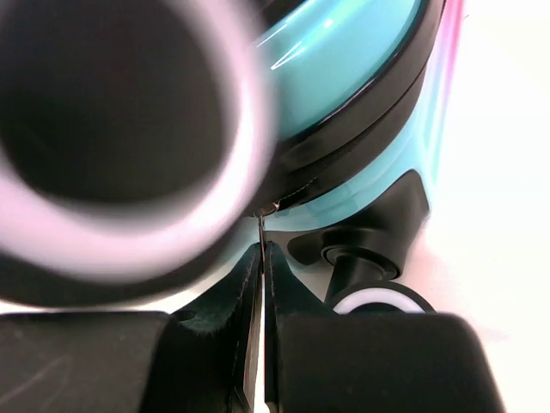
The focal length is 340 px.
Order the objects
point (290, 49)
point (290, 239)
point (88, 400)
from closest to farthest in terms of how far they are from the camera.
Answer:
point (88, 400), point (290, 49), point (290, 239)

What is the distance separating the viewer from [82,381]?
3.0 cm

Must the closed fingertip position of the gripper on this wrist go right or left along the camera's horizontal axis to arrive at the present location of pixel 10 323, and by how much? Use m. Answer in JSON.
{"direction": "left", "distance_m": 0.022}

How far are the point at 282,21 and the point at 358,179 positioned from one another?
0.094 meters

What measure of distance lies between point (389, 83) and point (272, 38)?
57mm

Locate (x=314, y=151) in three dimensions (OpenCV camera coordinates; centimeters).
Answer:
(1.6, -2.5, 14.9)

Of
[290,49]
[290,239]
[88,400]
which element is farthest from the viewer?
[290,239]

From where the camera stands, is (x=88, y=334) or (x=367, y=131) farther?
(x=367, y=131)

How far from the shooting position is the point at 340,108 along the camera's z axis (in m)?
0.135

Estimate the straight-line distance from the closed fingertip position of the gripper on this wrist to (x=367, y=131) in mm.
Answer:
71

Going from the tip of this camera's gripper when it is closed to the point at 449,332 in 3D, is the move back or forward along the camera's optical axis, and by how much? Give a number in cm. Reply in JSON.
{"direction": "back", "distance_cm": 11.6}

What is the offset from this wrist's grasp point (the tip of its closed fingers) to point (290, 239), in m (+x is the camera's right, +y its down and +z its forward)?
(0.015, 0.003, 0.096)

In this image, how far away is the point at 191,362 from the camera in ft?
0.137

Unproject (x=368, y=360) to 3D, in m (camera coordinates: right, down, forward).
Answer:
(0.008, 0.014, 0.031)

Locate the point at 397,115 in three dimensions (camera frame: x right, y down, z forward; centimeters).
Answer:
(5.7, -4.4, 16.0)

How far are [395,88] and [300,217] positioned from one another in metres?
0.092

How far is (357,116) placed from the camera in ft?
0.470

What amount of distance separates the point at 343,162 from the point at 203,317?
11.0cm

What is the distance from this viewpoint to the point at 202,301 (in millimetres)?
87

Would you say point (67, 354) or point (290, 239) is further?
point (290, 239)

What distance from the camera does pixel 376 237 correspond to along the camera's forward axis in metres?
0.225

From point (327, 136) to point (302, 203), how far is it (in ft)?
0.173

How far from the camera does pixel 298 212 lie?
202 millimetres

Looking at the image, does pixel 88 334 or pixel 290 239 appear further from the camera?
pixel 290 239

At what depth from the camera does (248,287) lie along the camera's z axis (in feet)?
0.324

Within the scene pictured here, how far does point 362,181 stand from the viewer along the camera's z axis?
0.187 m

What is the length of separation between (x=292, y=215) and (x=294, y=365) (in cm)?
17.6
